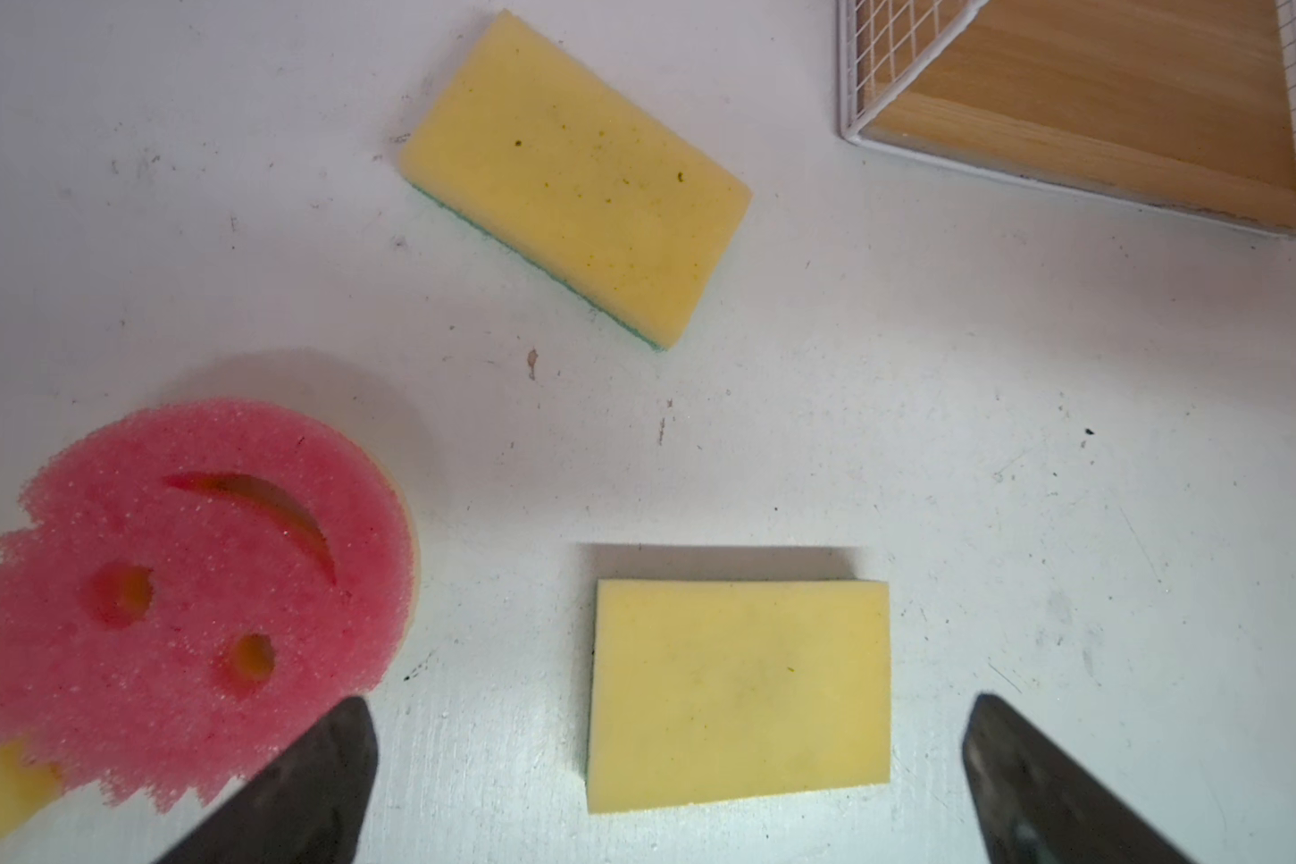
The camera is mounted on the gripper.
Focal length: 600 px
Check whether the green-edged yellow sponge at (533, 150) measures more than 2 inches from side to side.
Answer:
yes
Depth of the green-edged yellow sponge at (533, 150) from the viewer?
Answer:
approx. 8.6 inches
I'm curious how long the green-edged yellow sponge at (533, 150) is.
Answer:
approx. 4.5 inches
